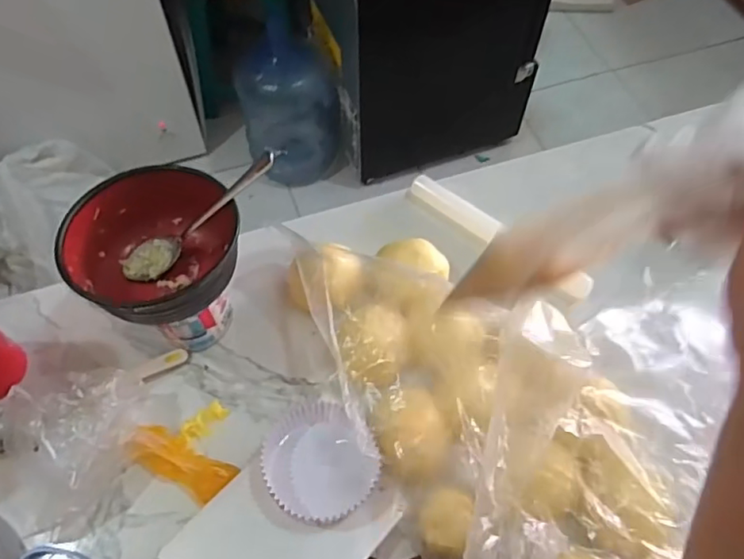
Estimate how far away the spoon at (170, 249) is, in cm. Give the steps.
Edges: (128, 279), (274, 150)
True size parallel to the image plane ~ 16.7 cm
Size in pixels = sqrt((274 - 128)**2 + (279 - 150)**2) = 195 px
Focal length ~ 570 px
Depth = focal length * true size / size in pixels = 570 * 16.7 / 195 = 48.8 cm
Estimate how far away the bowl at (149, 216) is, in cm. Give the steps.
Edges: (54, 245), (238, 245)
True size parallel to the image plane ~ 15.9 cm
Size in pixels = 238 - 54 = 184 px
Depth = focal length * true size / size in pixels = 570 * 15.9 / 184 = 49.3 cm
